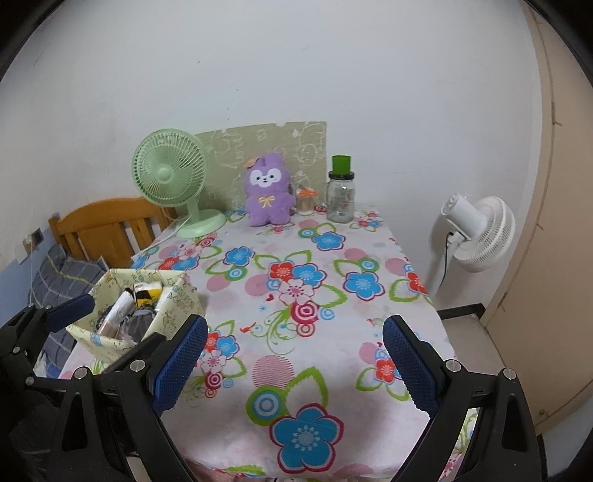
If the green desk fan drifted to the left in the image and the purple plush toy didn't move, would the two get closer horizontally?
no
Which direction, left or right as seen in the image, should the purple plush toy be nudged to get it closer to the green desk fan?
left
